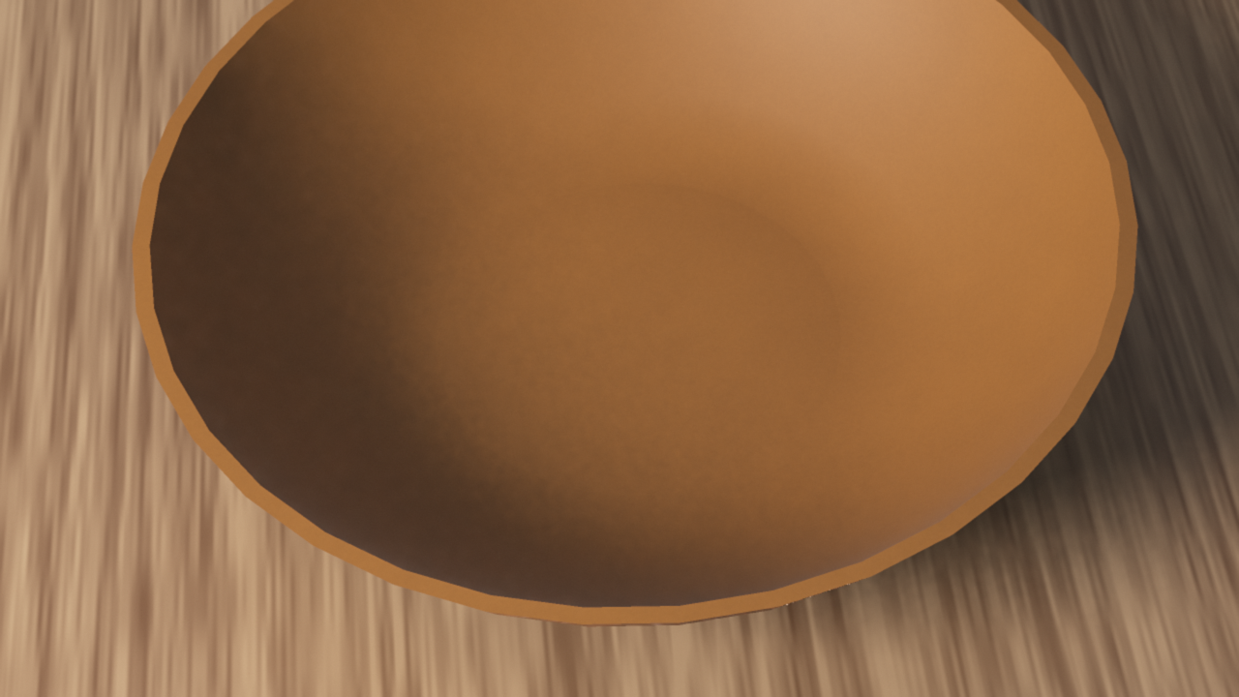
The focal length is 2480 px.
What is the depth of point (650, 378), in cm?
44.3
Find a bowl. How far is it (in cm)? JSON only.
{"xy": [633, 287], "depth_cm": 45.7}
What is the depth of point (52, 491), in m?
0.44
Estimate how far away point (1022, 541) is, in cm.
42.3
